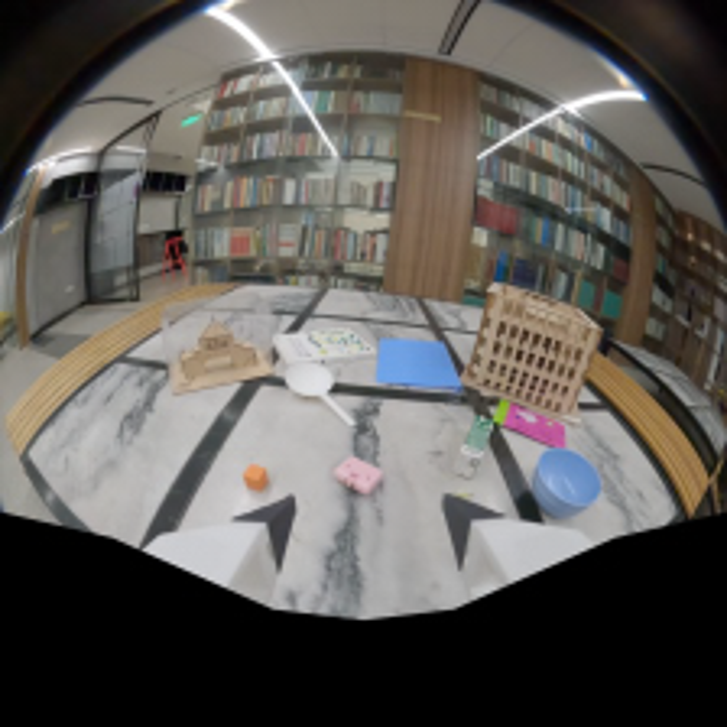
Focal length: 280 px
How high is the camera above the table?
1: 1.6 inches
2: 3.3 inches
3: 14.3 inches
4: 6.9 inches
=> 3
